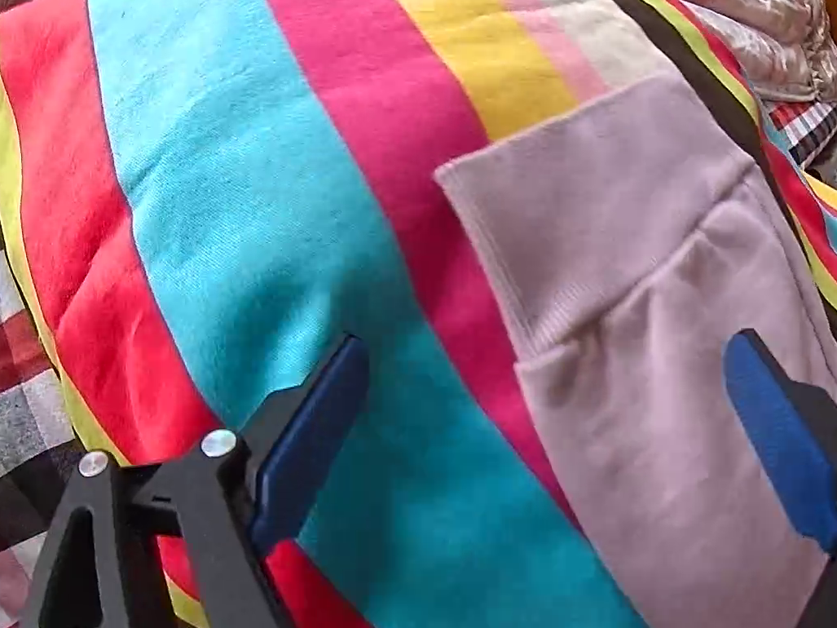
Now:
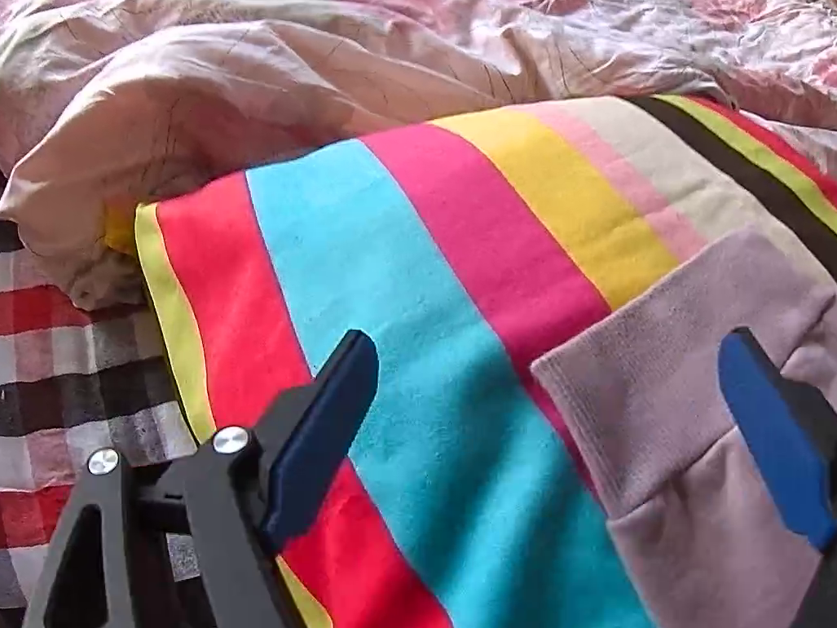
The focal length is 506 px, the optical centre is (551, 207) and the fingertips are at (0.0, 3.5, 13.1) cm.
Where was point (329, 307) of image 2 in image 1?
[144, 81]
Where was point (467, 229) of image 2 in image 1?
out of view
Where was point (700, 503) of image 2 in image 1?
[619, 351]
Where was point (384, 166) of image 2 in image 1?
out of view
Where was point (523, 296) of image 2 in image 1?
[363, 67]
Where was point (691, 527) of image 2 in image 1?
[608, 377]
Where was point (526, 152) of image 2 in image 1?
out of view
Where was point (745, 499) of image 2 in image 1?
[670, 351]
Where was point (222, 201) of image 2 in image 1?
out of view
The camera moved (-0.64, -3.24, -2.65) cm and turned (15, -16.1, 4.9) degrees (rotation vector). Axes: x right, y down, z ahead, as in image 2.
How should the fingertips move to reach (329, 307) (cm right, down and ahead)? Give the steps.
In image 1: (144, 81)
Lens distortion: too large to triangulate
Estimated depth ≈ 18.0 cm
Right of the camera ≈ -8.6 cm
Down from the camera ≈ 3.8 cm
Offset = (right, down, depth) - fingertips = (-8.6, 3.8, 18.0) - (0.0, 3.5, 13.1) = (-8.6, 0.3, 4.9) cm
Would the fingertips close on that exact spot? no
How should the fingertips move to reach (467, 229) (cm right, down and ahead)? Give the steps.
In image 1: out of view, so can't triangulate
Estimated depth ≈ 20.5 cm
Right of the camera = (x - centre x) · depth / focal length = (467 - 551) · 20.5 / 506 = -3.4 cm
Down from the camera = (y - centre y) · depth / focal length = (229 - 207) · 20.5 / 506 = 0.9 cm
Offset = (right, down, depth) - fingertips = (-3.4, 0.9, 20.5) - (0.0, 3.5, 13.1) = (-3.4, -2.6, 7.4) cm
Would the fingertips close on that exact spot? no
